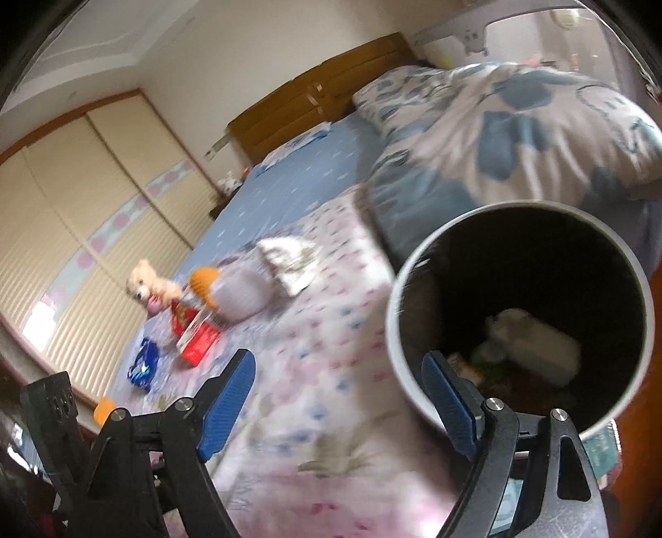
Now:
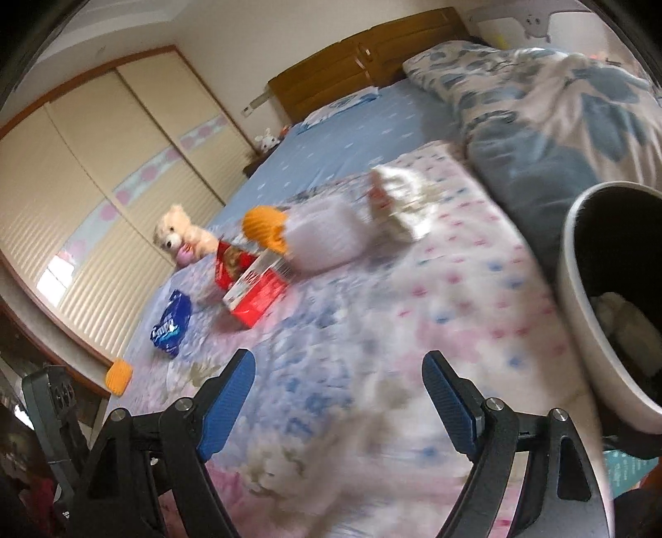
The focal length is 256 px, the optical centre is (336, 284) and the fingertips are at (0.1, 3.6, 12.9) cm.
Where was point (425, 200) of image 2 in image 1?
[305, 260]
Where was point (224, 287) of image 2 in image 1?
[178, 335]
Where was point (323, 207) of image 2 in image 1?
[233, 272]
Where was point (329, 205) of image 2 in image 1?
[236, 271]
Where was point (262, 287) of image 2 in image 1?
[201, 335]
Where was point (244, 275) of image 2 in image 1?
[190, 326]
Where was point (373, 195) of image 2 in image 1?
[265, 261]
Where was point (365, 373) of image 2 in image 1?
[255, 394]
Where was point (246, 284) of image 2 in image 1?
[191, 332]
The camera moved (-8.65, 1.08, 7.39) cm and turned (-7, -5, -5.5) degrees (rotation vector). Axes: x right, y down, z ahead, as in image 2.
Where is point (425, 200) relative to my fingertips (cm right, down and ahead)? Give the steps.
Same point in image 1: (305, 260)
Lens distortion: too large to triangulate
Estimated depth ≈ 20.8 cm
Right of the camera ≈ 7.9 cm
Down from the camera ≈ -7.4 cm
Offset = (right, down, depth) - fingertips = (7.9, -7.4, 20.8) - (0.1, 3.6, 12.9) = (7.8, -11.0, 7.9) cm
Would the fingertips close on that exact spot? no
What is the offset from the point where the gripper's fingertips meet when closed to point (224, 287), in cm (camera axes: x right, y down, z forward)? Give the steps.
Same point in image 1: (178, 335)
Lens distortion: too large to triangulate
Estimated depth ≈ 31.5 cm
Right of the camera ≈ -14.9 cm
Down from the camera ≈ 0.4 cm
Offset = (right, down, depth) - fingertips = (-14.9, 0.4, 31.5) - (0.1, 3.6, 12.9) = (-15.0, -3.2, 18.6) cm
Would the fingertips close on that exact spot? no
